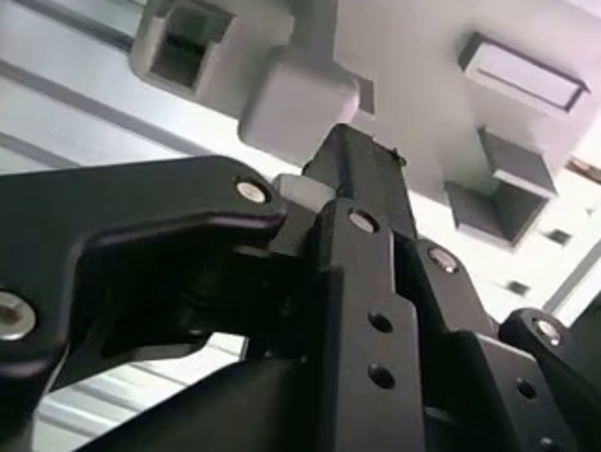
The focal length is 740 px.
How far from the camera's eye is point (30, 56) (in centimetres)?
36.0

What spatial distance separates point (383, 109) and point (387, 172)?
0.689ft

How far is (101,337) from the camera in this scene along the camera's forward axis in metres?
0.10

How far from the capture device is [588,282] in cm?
41.7

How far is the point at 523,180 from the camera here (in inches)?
13.06

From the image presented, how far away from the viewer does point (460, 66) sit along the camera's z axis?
13.35 inches

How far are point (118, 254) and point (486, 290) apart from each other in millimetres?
354

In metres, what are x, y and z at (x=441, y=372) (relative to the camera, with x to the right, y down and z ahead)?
(0.020, 0.021, 0.106)

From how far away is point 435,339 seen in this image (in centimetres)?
11.0

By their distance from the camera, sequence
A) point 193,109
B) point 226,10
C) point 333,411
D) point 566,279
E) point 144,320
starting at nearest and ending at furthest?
1. point 333,411
2. point 144,320
3. point 226,10
4. point 193,109
5. point 566,279

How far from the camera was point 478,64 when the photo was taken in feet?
1.09

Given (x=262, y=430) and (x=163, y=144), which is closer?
(x=262, y=430)

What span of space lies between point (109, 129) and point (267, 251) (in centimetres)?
28.6

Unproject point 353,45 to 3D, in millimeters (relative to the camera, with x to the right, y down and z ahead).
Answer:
(25, -83, 340)

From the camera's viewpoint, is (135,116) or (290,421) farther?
(135,116)

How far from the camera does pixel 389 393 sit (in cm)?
8.3

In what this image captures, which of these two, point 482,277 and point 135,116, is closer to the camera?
point 135,116

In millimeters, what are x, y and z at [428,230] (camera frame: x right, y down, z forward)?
(69, 2, 399)

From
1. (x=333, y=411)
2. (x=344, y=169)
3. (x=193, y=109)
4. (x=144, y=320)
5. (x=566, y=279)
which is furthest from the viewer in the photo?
(x=566, y=279)

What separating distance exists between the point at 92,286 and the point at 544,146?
0.31m

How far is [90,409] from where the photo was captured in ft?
1.57

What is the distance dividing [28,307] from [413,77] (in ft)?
0.96
